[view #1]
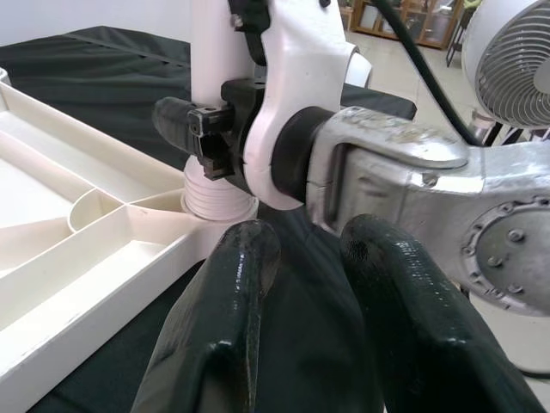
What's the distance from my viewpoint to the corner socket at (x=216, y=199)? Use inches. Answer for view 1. About 8.4 inches
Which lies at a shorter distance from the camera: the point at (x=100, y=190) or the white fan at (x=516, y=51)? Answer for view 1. The point at (x=100, y=190)
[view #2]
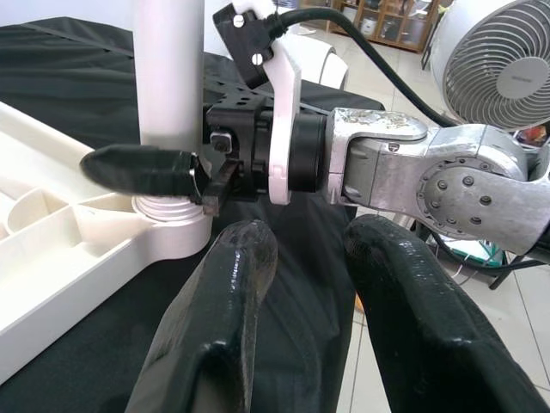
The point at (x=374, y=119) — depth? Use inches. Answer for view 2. About 7.6 inches
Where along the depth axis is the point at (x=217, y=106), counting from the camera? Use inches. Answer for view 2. About 7.9 inches
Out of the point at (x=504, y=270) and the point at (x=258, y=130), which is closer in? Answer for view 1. The point at (x=504, y=270)
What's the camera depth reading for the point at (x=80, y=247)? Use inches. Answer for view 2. About 8.7 inches
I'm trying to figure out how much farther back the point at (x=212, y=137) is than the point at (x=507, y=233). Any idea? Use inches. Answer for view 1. About 2.0 inches
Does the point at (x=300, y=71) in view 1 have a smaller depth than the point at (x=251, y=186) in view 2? Yes
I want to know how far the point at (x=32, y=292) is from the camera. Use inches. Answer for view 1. About 7.4 inches
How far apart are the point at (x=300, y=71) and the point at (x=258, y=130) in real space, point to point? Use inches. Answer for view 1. About 1.2 inches
